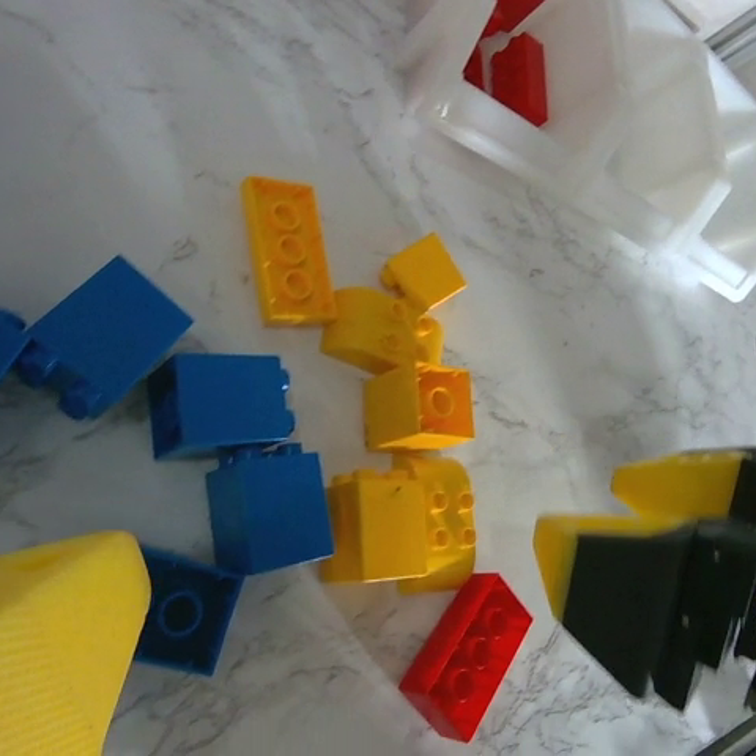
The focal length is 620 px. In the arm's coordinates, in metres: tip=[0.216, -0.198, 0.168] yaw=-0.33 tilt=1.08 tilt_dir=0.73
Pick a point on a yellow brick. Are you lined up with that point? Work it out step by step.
Yellow brick: pixel (416, 405)
Going straight down, the gripper lands at: (157, 582)
Gap right in the picture ~ 0.083 m
Gap up in the picture ~ 0.072 m
Picture right, in the arm's axes = (cos(yaw), sin(yaw)) = (cos(-0.33), sin(-0.33)) = (0.946, -0.324)
Picture up, in the arm's axes = (-sin(yaw), cos(yaw)) = (0.324, 0.946)
Move = gap right * picture right + gap up * picture up = 0.083 * (0.946, -0.324) + 0.072 * (0.324, 0.946) = (0.102, 0.041) m
Goal = tip + move = (0.216, -0.198) + (0.102, 0.041) = (0.318, -0.157) m
Distance to move = sqrt(0.102**2 + 0.041**2) = 0.110 m
Lined up (within 0.02 m)? 0.110 >= 0.02, so no
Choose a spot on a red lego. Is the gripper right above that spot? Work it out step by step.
Red lego: pixel (452, 681)
Going straight down, the gripper lands at: (157, 582)
Gap right in the picture ~ 0.122 m
Gap up in the picture ~ -0.034 m
Picture right, in the arm's axes = (cos(yaw), sin(yaw)) = (cos(-0.33), sin(-0.33)) = (0.946, -0.324)
Picture up, in the arm's axes = (-sin(yaw), cos(yaw)) = (0.324, 0.946)
Move = gap right * picture right + gap up * picture up = 0.122 * (0.946, -0.324) + (-0.034) * (0.324, 0.946) = (0.104, -0.072) m
Goal = tip + move = (0.216, -0.198) + (0.104, -0.072) = (0.320, -0.270) m
Distance to move = sqrt(0.104**2 + (-0.072)**2) = 0.126 m
Lined up (within 0.02 m)? 0.126 >= 0.02, so no
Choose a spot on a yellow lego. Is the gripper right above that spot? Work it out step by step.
Yellow lego: pixel (284, 224)
Going straight down, the gripper lands at: (157, 582)
Gap right in the picture ~ 0.032 m
Gap up in the picture ~ 0.151 m
Picture right, in the arm's axes = (cos(yaw), sin(yaw)) = (cos(-0.33), sin(-0.33)) = (0.946, -0.324)
Picture up, in the arm's axes = (-sin(yaw), cos(yaw)) = (0.324, 0.946)
Move = gap right * picture right + gap up * picture up = 0.032 * (0.946, -0.324) + 0.151 * (0.324, 0.946) = (0.079, 0.132) m
Goal = tip + move = (0.216, -0.198) + (0.079, 0.132) = (0.295, -0.066) m
Distance to move = sqrt(0.079**2 + 0.132**2) = 0.154 m
Lined up (within 0.02 m)? 0.154 >= 0.02, so no
